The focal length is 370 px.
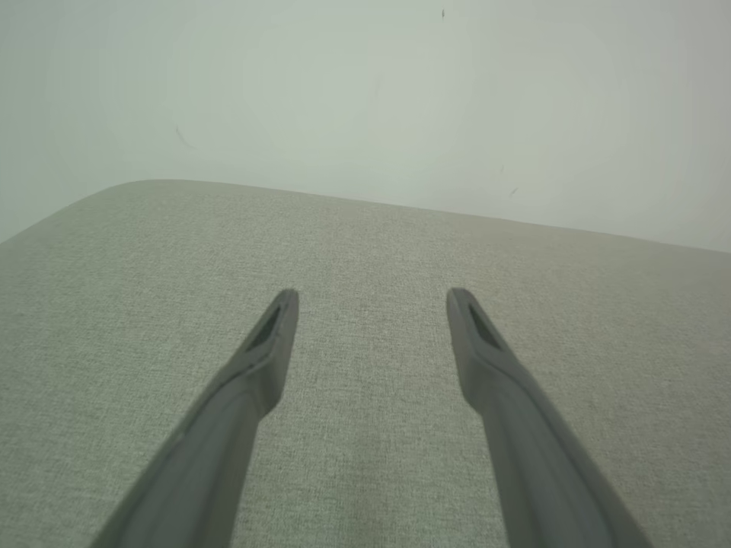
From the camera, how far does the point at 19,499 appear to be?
6.16 inches

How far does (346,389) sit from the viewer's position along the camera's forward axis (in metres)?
0.22

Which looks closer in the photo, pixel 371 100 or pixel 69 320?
pixel 69 320

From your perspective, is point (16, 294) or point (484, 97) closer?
point (16, 294)

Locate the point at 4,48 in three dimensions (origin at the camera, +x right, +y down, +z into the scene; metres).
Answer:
(-0.576, -0.362, 0.564)

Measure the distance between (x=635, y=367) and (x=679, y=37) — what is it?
58.7cm

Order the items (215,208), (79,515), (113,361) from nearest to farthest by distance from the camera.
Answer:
(79,515)
(113,361)
(215,208)

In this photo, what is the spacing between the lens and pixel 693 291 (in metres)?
0.36

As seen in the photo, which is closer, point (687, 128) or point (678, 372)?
point (678, 372)

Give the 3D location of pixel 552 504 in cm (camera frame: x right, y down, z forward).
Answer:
(2.9, 3.6, 5.4)

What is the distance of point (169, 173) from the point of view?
0.66 m

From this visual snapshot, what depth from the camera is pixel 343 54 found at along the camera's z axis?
571 millimetres

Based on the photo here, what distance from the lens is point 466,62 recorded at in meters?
0.57

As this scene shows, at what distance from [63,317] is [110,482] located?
0.13 m

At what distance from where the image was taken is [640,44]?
549 millimetres

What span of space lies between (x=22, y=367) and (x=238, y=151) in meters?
0.51

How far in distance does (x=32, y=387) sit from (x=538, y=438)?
0.862 feet

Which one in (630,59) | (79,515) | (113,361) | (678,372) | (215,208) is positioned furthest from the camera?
(630,59)

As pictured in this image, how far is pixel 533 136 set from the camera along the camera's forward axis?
62.0 centimetres

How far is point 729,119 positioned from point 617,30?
0.860 feet

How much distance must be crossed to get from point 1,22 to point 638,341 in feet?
3.09

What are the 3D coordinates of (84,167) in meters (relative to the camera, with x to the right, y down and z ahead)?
(-0.508, -0.194, 0.658)

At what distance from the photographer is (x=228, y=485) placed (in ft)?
0.21
